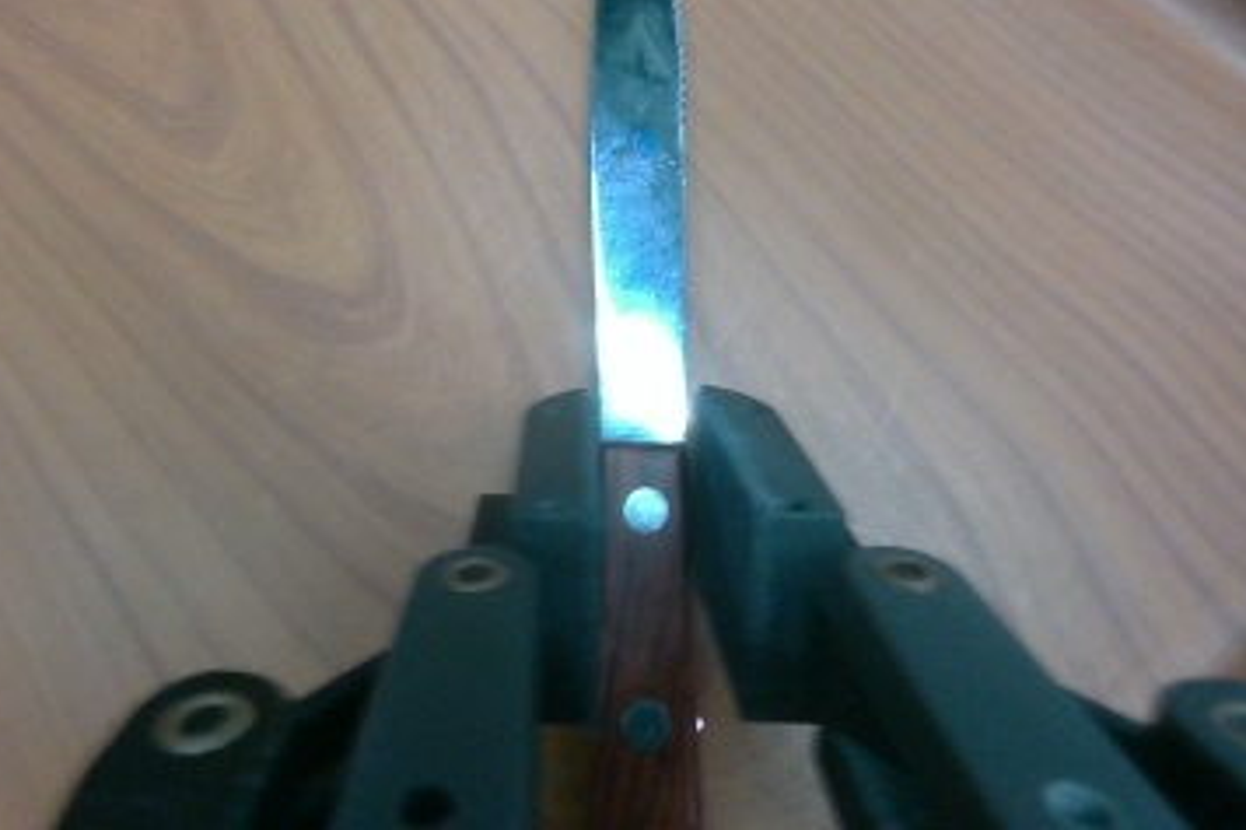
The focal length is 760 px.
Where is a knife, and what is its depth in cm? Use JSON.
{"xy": [638, 138], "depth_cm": 10.5}
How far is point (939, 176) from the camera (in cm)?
12.2
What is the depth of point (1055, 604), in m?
0.107
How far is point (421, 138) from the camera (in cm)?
12.9
